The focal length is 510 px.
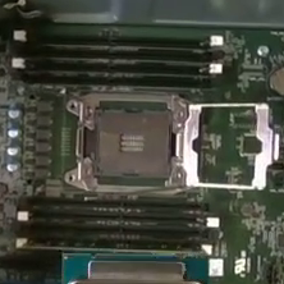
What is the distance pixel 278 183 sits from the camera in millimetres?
403

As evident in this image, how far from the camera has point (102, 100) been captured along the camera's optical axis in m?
0.394

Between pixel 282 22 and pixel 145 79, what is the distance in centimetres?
10.9

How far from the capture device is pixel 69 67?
392 millimetres

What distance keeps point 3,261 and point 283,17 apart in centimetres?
27.6

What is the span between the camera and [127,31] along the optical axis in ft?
1.305

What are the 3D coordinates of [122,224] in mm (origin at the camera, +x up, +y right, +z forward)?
(-64, -16, 391)

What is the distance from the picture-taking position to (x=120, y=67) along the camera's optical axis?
1.296 feet

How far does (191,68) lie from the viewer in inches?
15.60

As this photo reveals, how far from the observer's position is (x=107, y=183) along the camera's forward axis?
392mm

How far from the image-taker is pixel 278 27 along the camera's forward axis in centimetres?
40.4

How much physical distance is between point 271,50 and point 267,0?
0.070 m

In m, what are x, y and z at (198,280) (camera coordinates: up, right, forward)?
(-0.045, 0.018, 0.162)

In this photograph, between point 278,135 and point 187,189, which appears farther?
point 187,189

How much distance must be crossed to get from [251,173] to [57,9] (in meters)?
0.192
